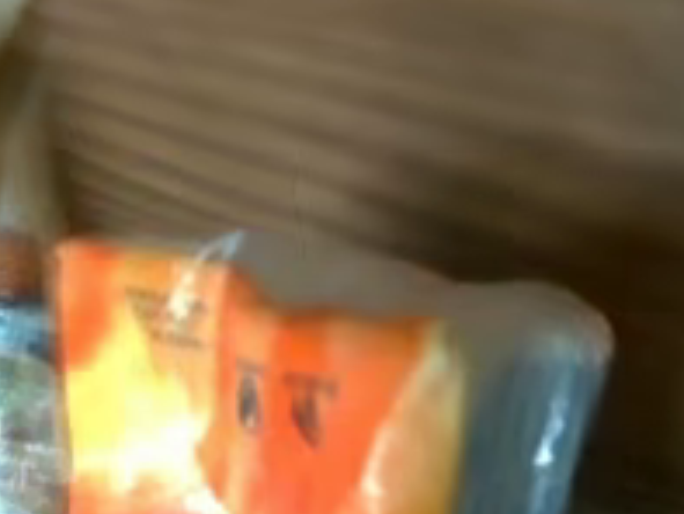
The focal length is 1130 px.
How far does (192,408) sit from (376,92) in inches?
2.25

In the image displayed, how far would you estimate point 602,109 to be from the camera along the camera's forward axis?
0.426 ft

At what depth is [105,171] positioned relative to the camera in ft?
0.594

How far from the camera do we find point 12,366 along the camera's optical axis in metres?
0.171

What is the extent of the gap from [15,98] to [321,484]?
0.111m

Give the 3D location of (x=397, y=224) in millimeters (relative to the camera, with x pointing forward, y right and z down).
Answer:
(150, 8, -4)

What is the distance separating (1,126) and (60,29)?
18 millimetres

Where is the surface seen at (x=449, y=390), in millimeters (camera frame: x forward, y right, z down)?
(90, 9, 11)

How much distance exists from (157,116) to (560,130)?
0.217 feet

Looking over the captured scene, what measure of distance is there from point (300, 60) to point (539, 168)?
3.8 centimetres

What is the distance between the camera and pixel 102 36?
0.176 meters

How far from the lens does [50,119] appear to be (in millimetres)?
186

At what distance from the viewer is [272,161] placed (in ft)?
0.526

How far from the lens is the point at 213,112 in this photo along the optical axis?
0.165 meters

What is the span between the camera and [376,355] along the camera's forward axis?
9.2 cm

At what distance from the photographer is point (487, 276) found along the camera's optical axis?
0.144 metres

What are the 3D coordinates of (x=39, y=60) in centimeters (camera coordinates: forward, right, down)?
(18.4, -4.8, -3.1)
